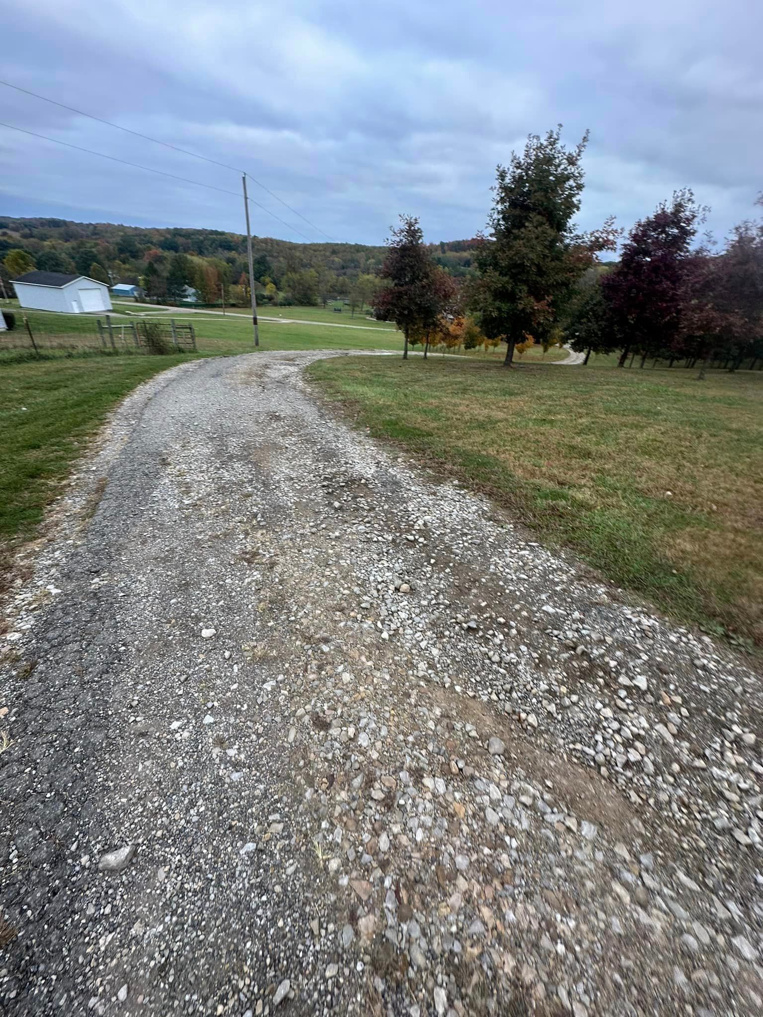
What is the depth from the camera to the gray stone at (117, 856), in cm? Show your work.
Opposite edges: (98, 866), (135, 851)
True span across the line of sight ≈ 22.1 cm
Apparent span = √((135 - 98)² + (866 - 851)²) = 40 px
Focal length ≈ 430 px
Distance = focal length · true span / apparent span = 430 · 22.1 / 40 = 237.6 cm
